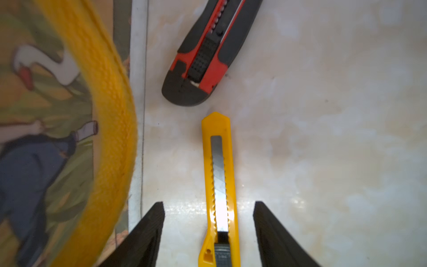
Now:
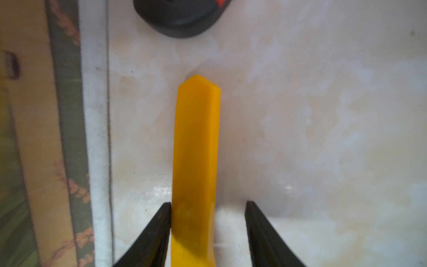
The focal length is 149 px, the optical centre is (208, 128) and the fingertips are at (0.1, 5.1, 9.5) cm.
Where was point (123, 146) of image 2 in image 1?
[151, 171]
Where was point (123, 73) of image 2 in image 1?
[153, 125]
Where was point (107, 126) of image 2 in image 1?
[141, 157]
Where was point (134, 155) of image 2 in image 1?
[158, 176]
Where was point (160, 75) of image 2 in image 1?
[175, 126]
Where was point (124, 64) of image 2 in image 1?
[153, 119]
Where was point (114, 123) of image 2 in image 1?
[145, 155]
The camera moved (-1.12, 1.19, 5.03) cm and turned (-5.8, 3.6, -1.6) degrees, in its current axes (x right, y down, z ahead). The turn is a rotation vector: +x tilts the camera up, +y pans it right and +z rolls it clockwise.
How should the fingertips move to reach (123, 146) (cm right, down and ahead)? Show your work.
In image 1: (151, 171)
Lens distortion: small
Corrected for the turn = (151, 171) rotated by (5.8, -3.6, 1.6) degrees = (140, 154)
Shift in x = 140 - 123 = 17 px
Pixels from centre = 140 - 208 = -68 px
Depth = (focal length * move right - pixels from centre * move ahead) / shift = (149 * (-1.12) - (-68) * 5.03) / 17 = (-166.88 - (-342.04)) / 17 = 175.16 / 17 = 10.3 cm
Right of the camera = (x - centre x) * depth / focal length = (123 - 208) * 10.3 / 149 = -5.9 cm
Down from the camera = (y - centre y) * depth / focal length = (146 - 128) * 10.3 / 149 = 1.2 cm
From the fingertips = (right, down, depth) - fingertips = (-5.9, 1.2, 10.3) - (0.1, 5.1, 9.5) = (-6.0, -3.9, 0.8) cm
Is that point where the fingertips would close? no
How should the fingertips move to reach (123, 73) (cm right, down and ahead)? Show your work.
In image 1: (153, 125)
Lens distortion: small, but non-square pixels can throw off triangulation
Estimated depth ~ 8.9 cm
Right of the camera ~ -5.1 cm
Down from the camera ~ -3.0 cm
From the fingertips = (right, down, depth) - fingertips = (-5.1, -3.0, 8.9) - (0.1, 5.1, 9.5) = (-5.2, -8.1, -0.6) cm
Is that point where the fingertips would close? no
